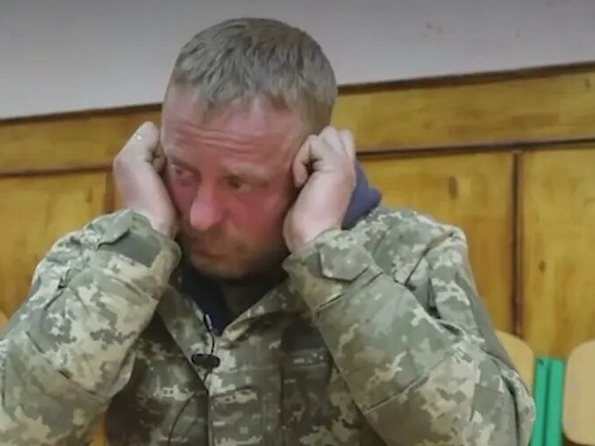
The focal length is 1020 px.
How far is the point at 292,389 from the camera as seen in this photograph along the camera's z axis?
1.26m

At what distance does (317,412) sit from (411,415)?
0.23 metres

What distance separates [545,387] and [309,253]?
116cm

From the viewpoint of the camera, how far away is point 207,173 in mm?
1175

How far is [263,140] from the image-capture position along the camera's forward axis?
1180 mm

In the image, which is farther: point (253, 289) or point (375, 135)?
point (375, 135)

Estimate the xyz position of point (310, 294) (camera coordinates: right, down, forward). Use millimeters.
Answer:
(14, 76, 1092)

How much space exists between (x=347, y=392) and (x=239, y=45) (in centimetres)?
43

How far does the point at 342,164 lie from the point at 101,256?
0.98 ft

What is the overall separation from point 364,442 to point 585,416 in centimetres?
88

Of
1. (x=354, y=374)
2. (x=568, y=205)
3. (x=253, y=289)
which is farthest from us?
(x=568, y=205)

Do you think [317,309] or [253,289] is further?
[253,289]

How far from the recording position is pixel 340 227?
117 centimetres

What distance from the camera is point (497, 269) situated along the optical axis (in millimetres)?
2273

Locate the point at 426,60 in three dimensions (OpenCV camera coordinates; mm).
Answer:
(291, -367, 2362)

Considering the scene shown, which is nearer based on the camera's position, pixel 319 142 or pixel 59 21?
pixel 319 142

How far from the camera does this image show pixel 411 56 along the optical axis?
7.82 feet

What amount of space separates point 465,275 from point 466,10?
4.03ft

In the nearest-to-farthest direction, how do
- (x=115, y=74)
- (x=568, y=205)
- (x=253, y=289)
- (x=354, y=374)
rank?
(x=354, y=374) → (x=253, y=289) → (x=568, y=205) → (x=115, y=74)

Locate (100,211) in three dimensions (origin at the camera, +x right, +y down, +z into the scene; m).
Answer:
(-0.53, -0.03, 2.72)

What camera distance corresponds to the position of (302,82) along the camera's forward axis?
1223 millimetres

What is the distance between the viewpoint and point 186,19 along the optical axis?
8.63 feet

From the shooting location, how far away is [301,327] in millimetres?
1264
